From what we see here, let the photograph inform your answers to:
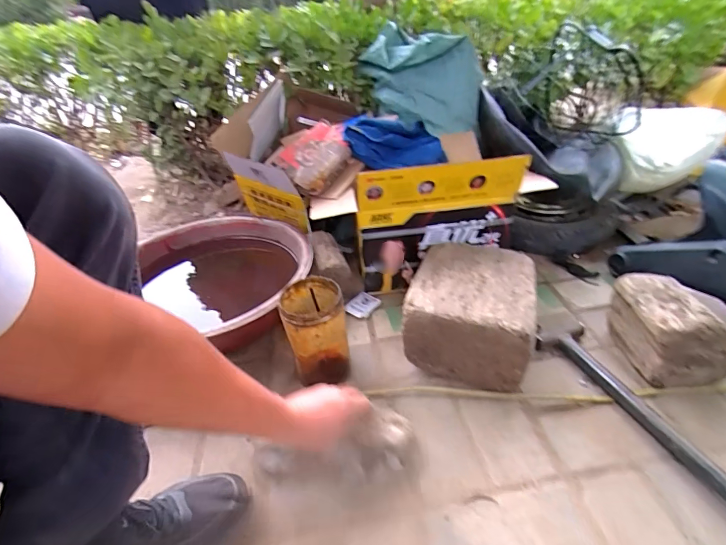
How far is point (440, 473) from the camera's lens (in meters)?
0.527

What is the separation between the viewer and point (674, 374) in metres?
0.581

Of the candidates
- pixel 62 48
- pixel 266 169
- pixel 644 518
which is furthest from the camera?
pixel 62 48

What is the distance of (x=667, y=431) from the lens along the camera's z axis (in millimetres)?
533

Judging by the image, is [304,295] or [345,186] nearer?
[304,295]

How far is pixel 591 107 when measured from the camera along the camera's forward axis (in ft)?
4.713

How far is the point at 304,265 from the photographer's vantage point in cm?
72.7

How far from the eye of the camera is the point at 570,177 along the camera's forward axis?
0.830m

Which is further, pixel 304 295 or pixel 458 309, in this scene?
pixel 304 295

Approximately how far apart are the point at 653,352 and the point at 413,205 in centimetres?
45.7

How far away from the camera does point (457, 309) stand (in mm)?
590

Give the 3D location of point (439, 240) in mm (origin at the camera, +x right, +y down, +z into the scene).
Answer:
(158, -66, 798)

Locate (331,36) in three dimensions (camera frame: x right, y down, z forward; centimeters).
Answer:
(-8.0, -60.6, 99.4)

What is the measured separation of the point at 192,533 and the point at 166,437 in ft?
0.591

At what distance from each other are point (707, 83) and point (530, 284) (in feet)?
3.453

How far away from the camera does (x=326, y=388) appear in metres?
0.517

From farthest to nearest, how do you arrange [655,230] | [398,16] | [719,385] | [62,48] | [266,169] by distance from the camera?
[62,48] → [398,16] → [655,230] → [266,169] → [719,385]

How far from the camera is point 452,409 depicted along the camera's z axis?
0.611 metres

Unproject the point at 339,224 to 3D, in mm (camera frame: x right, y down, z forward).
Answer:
(-62, -128, 1017)

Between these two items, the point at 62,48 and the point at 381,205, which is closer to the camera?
the point at 381,205

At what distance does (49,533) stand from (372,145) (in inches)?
31.19

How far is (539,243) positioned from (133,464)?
0.864 metres

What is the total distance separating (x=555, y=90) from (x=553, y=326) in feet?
2.702
